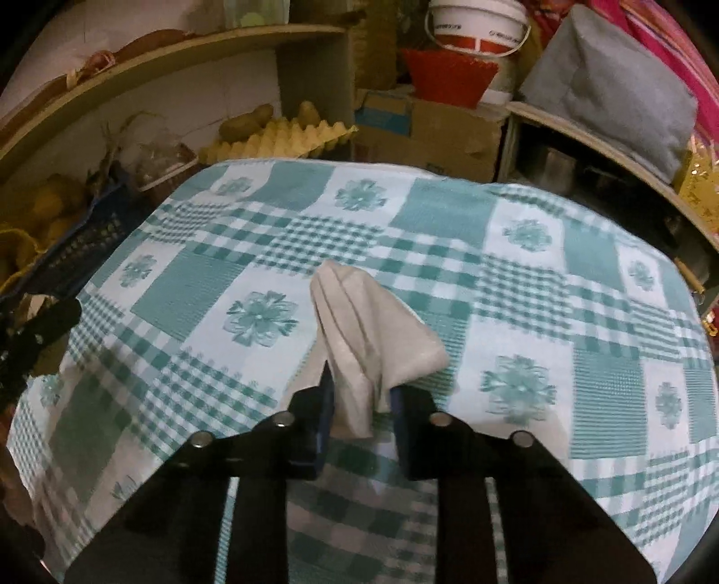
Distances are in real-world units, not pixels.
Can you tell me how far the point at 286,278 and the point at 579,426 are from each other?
21.0 cm

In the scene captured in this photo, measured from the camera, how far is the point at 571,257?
0.197m

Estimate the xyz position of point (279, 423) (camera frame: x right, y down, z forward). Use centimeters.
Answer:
(-2.4, 3.9, 7.4)

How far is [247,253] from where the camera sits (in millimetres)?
205

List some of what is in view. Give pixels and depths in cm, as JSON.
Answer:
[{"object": "green-and-white checked cloth", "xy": [450, 216], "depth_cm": 22.7}]

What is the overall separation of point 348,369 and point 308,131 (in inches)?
24.07

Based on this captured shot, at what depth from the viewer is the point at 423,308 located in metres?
0.166

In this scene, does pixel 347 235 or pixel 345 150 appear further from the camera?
pixel 345 150

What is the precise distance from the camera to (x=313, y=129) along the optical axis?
56.2 centimetres

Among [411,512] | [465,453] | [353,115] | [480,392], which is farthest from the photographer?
[353,115]

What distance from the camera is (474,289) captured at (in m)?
0.174

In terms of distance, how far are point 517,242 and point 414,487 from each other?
0.661 feet

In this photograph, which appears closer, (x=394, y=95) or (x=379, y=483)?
(x=379, y=483)

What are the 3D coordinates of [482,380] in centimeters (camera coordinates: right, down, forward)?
(6.5, 4.6, 13.3)

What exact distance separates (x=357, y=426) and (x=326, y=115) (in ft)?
2.317

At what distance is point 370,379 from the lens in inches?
4.31

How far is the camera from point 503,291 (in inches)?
6.82

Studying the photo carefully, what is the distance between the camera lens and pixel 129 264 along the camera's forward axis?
207 mm
